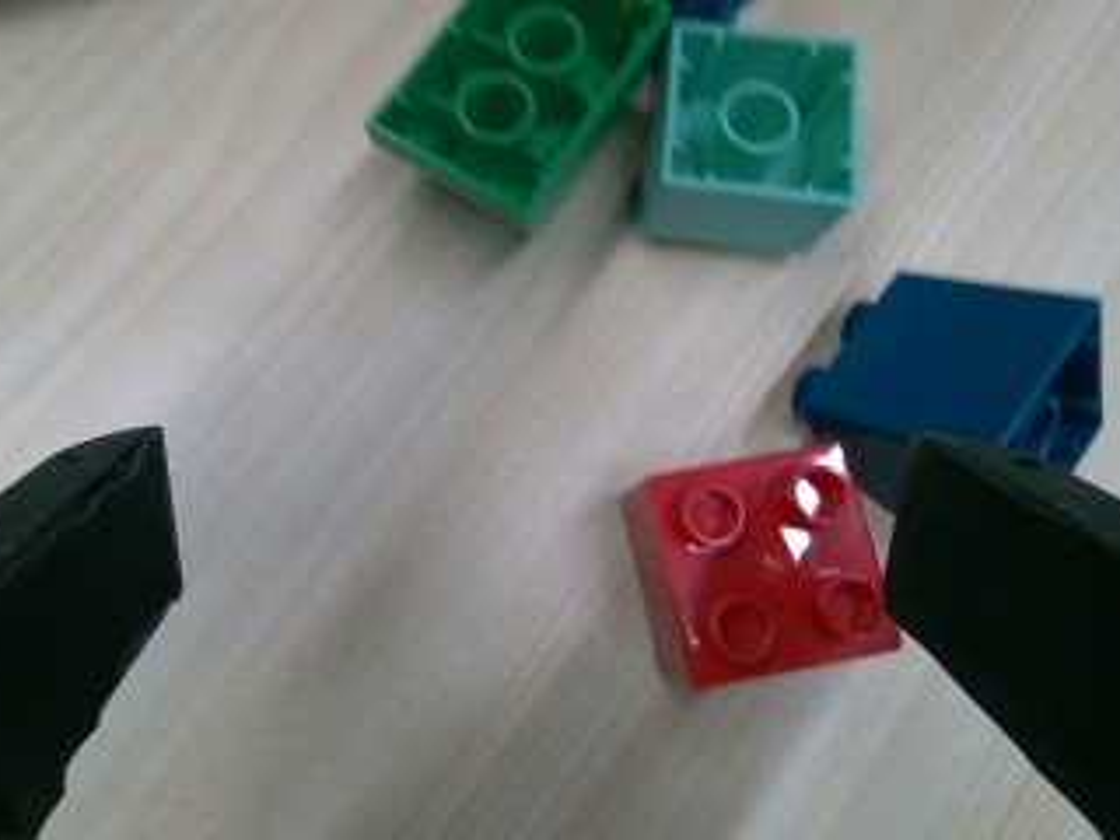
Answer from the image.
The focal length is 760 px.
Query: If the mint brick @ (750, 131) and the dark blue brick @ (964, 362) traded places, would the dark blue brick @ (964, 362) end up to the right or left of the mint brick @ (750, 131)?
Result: Left.
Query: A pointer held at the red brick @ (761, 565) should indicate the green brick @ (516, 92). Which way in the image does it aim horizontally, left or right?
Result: Left.
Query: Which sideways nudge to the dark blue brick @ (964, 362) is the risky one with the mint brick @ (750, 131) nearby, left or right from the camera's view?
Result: Left.
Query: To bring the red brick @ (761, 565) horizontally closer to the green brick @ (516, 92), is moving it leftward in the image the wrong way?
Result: No.
